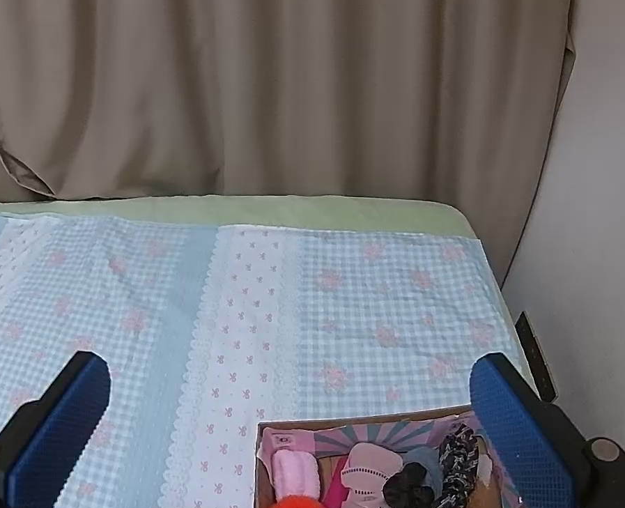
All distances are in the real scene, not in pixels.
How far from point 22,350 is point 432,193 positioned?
3.133 ft

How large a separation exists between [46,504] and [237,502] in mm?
474

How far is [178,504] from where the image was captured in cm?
45.4

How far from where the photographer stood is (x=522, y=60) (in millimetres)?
723

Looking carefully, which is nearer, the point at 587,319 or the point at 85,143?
the point at 587,319

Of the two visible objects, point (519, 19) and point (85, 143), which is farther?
point (85, 143)

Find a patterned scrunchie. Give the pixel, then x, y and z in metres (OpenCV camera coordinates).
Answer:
(456, 467), at (0.163, 0.239, 0.420)

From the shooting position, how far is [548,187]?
818 mm

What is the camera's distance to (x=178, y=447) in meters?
0.518

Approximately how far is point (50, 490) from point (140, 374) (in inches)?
23.18

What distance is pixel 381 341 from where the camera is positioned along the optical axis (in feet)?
2.147

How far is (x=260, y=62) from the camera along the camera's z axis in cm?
80.8

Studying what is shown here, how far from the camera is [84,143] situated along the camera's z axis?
883 millimetres

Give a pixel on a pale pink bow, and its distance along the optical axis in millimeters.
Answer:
(368, 497), 411 millimeters

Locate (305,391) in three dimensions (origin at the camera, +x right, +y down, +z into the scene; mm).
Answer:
(-8, 196, 591)

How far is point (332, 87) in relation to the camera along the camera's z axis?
0.833 metres

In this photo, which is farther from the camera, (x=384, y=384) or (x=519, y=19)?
(x=519, y=19)

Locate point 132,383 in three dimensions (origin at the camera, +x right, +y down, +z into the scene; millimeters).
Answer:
(-271, 200, 589)

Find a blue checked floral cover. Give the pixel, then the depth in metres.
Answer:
(160,316), 0.691 metres

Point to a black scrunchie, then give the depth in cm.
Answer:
[408,487], 40.9 cm

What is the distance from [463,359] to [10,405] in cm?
71.8
